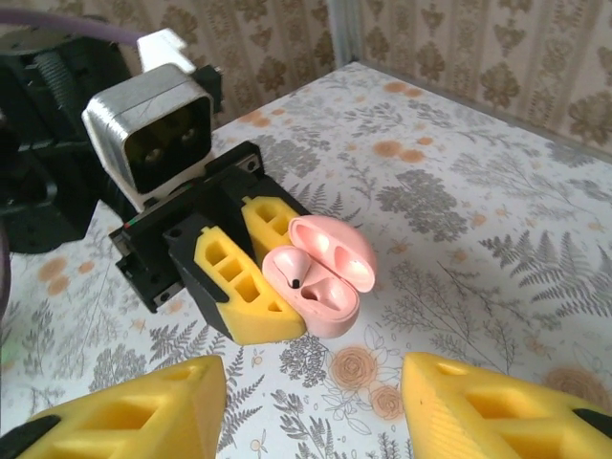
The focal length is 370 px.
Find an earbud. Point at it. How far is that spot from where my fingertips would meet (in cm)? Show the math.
Where the fingertips would meet: pixel (313, 371), depth ~ 9.3 cm
Earbud: pixel (292, 262), depth ~ 16.1 cm
Forward = object depth - fingertip depth = 16.1 - 9.3 = 6.8 cm
Right of the fingertips ~ -0.8 cm
Down from the fingertips ~ -2.1 cm
Straight-line distance = sqrt(forward**2 + right**2 + down**2) = sqrt(6.8**2 + (-0.8)**2 + (-2.1)**2) = 7.2 cm
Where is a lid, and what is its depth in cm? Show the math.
Position in the image: (332, 241)
Opposite edges: (296, 217), (375, 272)
Apparent size = sqrt((375 - 296)**2 + (272 - 217)**2) = 96 px
Actual size ~ 4.2 cm
Depth = focal length * actual size / apparent size = 370 * 4.2 / 96 = 16.2 cm
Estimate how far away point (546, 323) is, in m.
0.33
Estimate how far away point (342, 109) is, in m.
0.65
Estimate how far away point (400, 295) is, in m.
0.38
